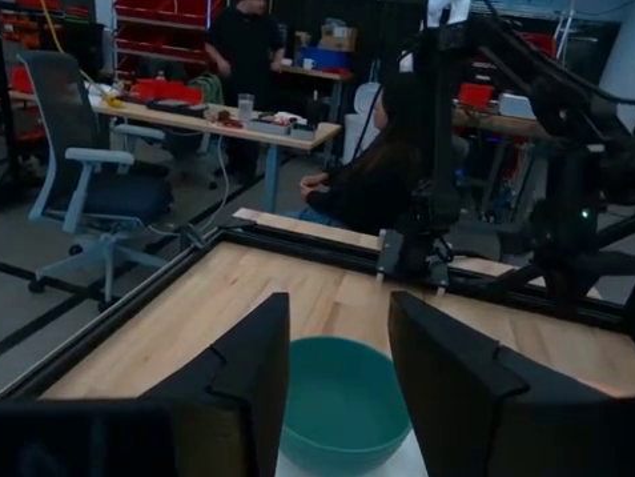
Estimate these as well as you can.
Operator: In three-dimensional space, how far apart are the spot at pixel (390, 211) and the teal bowl near (344, 397) in cm?
Robot: 78 cm
Operator: Of the spot at pixel (41, 239) and the teal bowl near (344, 397), is the latter farther from the camera? True or false?
Robot: False
Operator: What distance is the spot at pixel (273, 397) from the camera at in cm?
Robot: 8 cm
Operator: Between the spot at pixel (261, 201) and the spot at pixel (184, 232), how far is it in cm?
Robot: 275 cm
Operator: In this image, which is closer: the spot at pixel (140, 129) or the spot at pixel (197, 188)?
Robot: The spot at pixel (140, 129)
Operator: For this image, determine the depth of the spot at pixel (390, 211). Use cm.
Robot: 119 cm
Operator: Which one is farther, camera-wise: the spot at pixel (184, 232) or the spot at pixel (261, 201)?
Robot: The spot at pixel (261, 201)
Operator: Checking: how far is the spot at pixel (140, 129) from the spot at pixel (273, 397) in cm?
Robot: 249 cm
